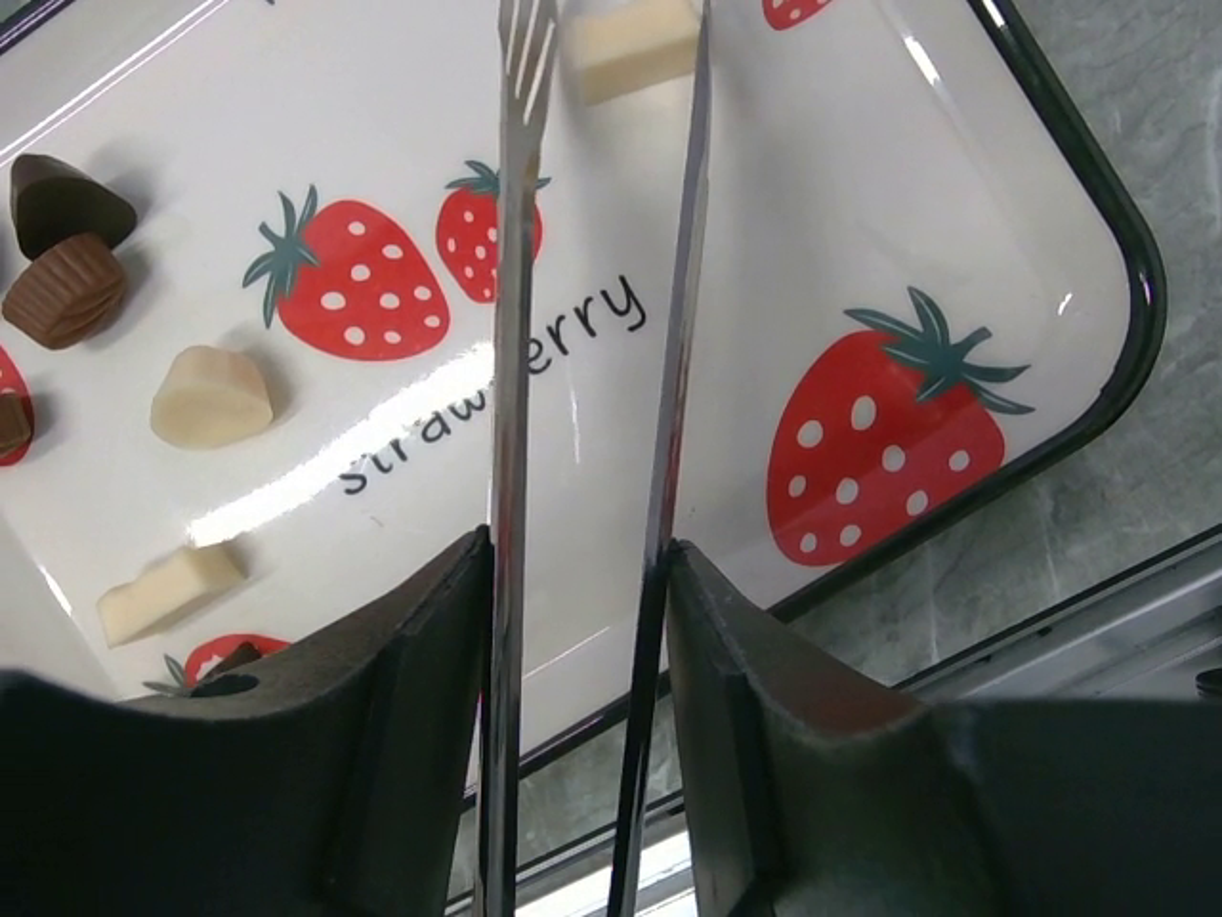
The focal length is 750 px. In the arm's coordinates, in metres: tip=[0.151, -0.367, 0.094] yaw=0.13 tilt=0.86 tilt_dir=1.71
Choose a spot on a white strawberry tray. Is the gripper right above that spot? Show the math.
White strawberry tray: at (902, 211)
Going straight down, the gripper lands at: (593, 515)
Gap right in the image ≈ 0.089 m
Gap up in the image ≈ 0.091 m
Image right, in the arm's axes = (cos(yaw), sin(yaw)) = (cos(0.13), sin(0.13)) = (0.992, 0.130)
Image up, in the arm's axes = (-sin(yaw), cos(yaw)) = (-0.130, 0.992)
Move = gap right × image right + gap up × image up = 0.089 × (0.992, 0.130) + 0.091 × (-0.130, 0.992) = (0.076, 0.102) m
New position = tip + move = (0.151, -0.367) + (0.076, 0.102) = (0.227, -0.265) m
Distance to move = √(0.076² + 0.102²) = 0.127 m
Lined up (within 0.02 m)? 0.127 ≥ 0.02, so no
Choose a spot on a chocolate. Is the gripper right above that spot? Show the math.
Chocolate: at (69, 295)
Going straight down, the gripper lands at: (593, 515)
Gap right in the image ≈ -0.150 m
Gap up in the image ≈ 0.063 m
Image right, in the arm's axes = (cos(yaw), sin(yaw)) = (cos(0.13), sin(0.13)) = (0.992, 0.130)
Image up, in the arm's axes = (-sin(yaw), cos(yaw)) = (-0.130, 0.992)
Move = gap right × image right + gap up × image up = -0.150 × (0.992, 0.130) + 0.063 × (-0.130, 0.992) = (-0.157, 0.043) m
New position = tip + move = (0.151, -0.367) + (-0.157, 0.043) = (-0.006, -0.324) m
Distance to move = √((-0.157)² + 0.043²) = 0.163 m
Lined up (within 0.02 m)? 0.163 ≥ 0.02, so no
